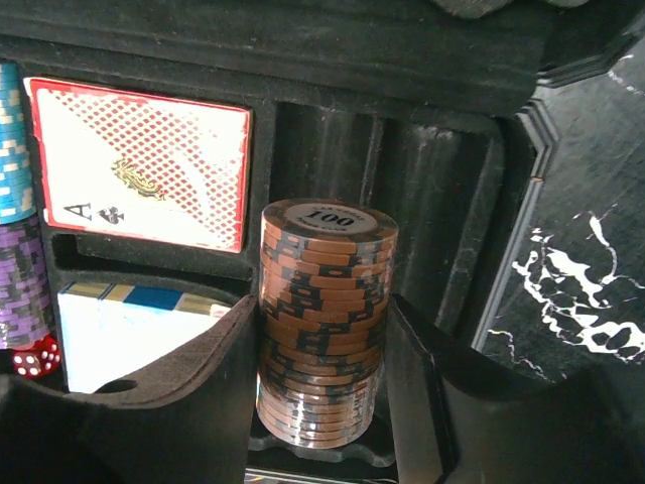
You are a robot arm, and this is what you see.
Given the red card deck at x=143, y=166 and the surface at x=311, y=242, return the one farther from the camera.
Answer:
The red card deck at x=143, y=166
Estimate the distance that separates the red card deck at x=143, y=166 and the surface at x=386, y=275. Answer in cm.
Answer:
12.2 cm
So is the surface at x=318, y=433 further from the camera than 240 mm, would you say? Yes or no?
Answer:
No
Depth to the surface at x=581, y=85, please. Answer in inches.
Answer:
7.6 in
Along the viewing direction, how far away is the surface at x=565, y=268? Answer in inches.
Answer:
9.1 in
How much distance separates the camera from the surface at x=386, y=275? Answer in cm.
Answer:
12.4 cm
